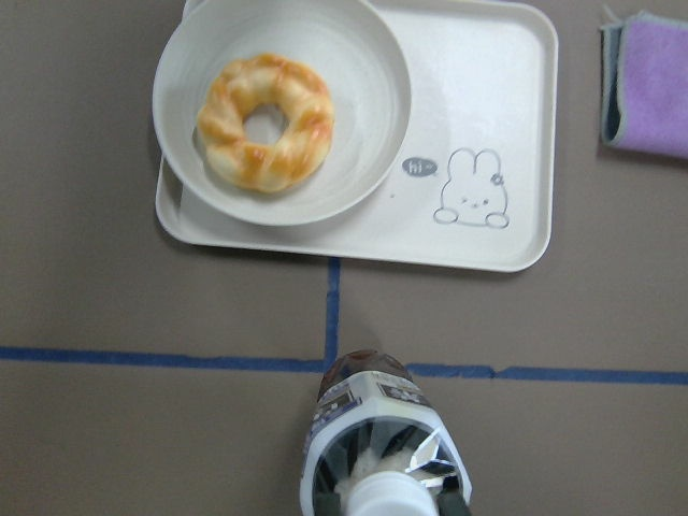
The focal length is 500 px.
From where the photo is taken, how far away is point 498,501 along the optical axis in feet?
1.233

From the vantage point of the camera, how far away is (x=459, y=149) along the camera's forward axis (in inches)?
16.08

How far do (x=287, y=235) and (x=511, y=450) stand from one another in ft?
0.787

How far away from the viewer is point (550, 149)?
401mm

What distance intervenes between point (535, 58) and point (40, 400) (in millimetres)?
484

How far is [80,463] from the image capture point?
37.3cm

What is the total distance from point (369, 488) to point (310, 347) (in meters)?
0.229

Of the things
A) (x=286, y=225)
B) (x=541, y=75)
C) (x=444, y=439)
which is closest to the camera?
(x=444, y=439)

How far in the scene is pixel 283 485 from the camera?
374mm

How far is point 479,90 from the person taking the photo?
41.5cm

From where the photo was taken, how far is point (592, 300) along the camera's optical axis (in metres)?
0.396

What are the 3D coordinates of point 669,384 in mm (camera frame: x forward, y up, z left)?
(390, -101, -255)

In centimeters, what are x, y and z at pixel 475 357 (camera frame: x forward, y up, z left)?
(38.9, -7.9, -10.2)

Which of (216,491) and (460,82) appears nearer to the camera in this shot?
(216,491)

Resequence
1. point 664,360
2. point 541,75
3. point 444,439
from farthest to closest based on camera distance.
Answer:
1. point 541,75
2. point 664,360
3. point 444,439

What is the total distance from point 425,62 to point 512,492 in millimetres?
350

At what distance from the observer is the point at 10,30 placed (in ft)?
1.366

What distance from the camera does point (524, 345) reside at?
391mm

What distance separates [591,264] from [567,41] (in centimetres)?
19.3

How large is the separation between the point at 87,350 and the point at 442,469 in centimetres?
30.8

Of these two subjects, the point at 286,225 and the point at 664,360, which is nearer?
the point at 286,225

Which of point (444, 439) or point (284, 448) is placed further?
point (284, 448)

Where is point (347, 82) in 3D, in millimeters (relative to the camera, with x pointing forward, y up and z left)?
(408, 143, -2)
